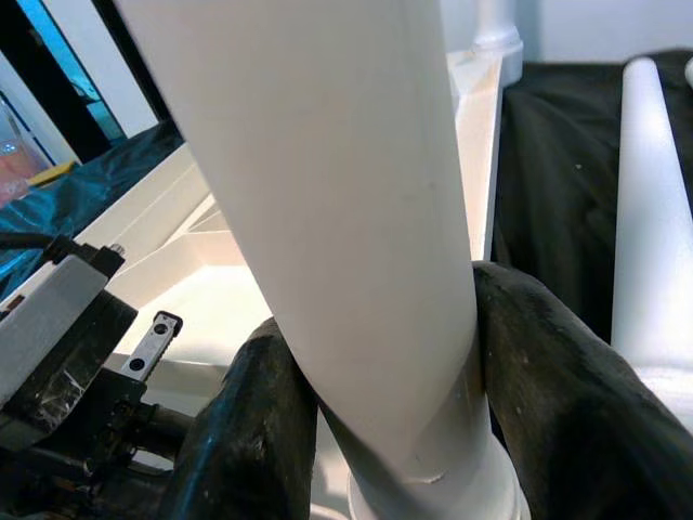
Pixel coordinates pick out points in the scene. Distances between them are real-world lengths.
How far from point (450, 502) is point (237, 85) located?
0.263 feet

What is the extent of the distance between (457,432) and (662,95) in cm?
45.0

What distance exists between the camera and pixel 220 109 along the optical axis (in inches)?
2.08

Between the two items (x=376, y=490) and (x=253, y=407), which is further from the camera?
(x=376, y=490)

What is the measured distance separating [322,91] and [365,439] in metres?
0.056

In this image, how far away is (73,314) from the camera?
0.387 feet

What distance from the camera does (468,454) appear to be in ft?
0.260

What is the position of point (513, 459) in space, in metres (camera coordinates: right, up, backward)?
(0.026, -0.032, -0.069)

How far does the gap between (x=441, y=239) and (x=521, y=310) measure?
0.017 m

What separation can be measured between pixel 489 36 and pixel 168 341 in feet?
1.538

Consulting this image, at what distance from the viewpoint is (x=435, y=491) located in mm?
80

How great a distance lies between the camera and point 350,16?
51 millimetres

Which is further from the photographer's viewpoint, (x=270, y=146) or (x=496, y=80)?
(x=496, y=80)

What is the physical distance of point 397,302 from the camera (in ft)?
0.201

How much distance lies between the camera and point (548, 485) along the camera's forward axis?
0.062 metres

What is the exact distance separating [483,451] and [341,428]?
0.028 metres

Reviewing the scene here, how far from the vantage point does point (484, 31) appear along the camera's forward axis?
0.486 meters

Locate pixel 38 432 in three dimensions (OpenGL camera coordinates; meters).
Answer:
(-0.080, -0.046, -0.113)

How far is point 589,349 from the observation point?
0.061m

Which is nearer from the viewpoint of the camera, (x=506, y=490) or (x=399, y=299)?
(x=399, y=299)

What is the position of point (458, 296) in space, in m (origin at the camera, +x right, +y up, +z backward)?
(0.017, -0.006, -0.068)

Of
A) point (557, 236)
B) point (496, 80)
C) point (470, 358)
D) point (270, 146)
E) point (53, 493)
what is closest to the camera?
point (270, 146)

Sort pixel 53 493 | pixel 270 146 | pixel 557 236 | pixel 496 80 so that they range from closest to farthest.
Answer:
pixel 270 146, pixel 53 493, pixel 557 236, pixel 496 80
